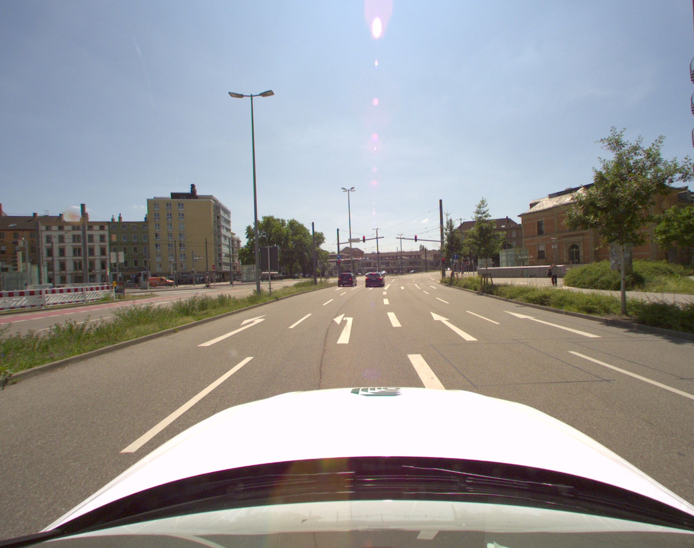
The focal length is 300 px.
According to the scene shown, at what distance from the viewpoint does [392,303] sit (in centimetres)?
1484

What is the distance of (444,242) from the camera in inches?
1269

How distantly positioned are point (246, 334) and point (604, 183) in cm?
1094

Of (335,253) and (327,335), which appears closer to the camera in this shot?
(327,335)

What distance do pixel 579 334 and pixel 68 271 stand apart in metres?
107

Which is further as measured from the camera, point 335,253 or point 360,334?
point 335,253

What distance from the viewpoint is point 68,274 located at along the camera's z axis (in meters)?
82.4

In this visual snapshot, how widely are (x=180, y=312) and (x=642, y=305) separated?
48.6ft

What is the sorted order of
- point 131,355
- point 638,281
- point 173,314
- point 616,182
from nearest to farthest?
point 131,355 → point 616,182 → point 173,314 → point 638,281

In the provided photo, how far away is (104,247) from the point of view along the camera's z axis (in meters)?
83.6

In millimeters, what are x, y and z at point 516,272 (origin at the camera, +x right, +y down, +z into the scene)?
(21122, -147, 36022)

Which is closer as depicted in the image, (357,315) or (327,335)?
(327,335)

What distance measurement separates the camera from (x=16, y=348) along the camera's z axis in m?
6.04

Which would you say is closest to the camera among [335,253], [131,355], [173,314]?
[131,355]

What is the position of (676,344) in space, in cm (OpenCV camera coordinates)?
(665, 141, 559)

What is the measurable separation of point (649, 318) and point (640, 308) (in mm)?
488

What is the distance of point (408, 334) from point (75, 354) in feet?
21.7

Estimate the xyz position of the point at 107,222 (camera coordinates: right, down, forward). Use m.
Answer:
(-60.88, -13.05, 83.30)

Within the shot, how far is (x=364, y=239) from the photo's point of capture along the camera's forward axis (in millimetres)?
39943

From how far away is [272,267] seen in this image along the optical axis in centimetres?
2078

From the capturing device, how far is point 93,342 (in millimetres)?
7100

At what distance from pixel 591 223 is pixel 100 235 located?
10300 cm

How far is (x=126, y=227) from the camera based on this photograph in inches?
3318
